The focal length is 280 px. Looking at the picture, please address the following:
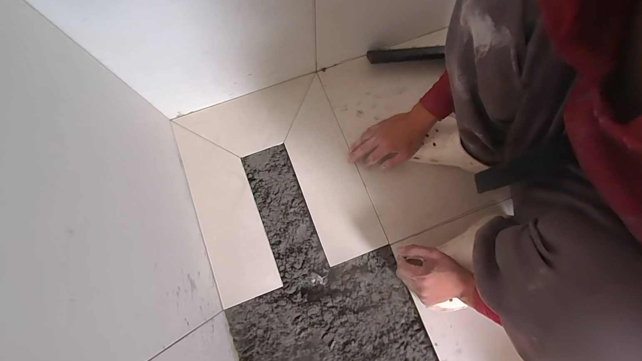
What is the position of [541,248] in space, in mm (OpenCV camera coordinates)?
(175, 54, 221)

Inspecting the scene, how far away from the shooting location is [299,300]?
557mm

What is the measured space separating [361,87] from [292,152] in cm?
22.6

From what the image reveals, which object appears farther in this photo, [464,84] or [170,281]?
[170,281]

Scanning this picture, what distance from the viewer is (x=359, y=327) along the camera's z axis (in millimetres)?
543

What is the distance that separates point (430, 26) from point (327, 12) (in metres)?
0.29

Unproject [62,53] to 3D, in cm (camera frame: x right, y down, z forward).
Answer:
(-36.0, -17.8, 38.7)

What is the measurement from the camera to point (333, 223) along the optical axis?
1.889ft

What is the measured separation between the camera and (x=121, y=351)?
0.43 meters

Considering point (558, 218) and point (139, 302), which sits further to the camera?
point (139, 302)

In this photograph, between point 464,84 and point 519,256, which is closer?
point 519,256

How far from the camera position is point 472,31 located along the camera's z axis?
0.29m

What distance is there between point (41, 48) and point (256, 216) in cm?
40.9

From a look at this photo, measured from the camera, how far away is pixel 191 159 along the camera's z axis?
0.61m

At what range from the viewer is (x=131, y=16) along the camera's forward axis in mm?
390

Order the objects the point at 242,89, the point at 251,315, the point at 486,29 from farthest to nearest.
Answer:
the point at 242,89 > the point at 251,315 > the point at 486,29

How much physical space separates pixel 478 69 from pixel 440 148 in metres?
0.25

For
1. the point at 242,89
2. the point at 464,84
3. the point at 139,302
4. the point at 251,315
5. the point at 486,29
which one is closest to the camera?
the point at 486,29

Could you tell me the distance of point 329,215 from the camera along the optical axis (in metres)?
0.58

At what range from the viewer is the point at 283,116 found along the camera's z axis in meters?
0.63

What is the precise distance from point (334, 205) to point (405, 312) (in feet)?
0.83

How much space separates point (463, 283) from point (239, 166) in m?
0.48

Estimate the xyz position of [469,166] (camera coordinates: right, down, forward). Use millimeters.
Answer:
(304, -29, 569)
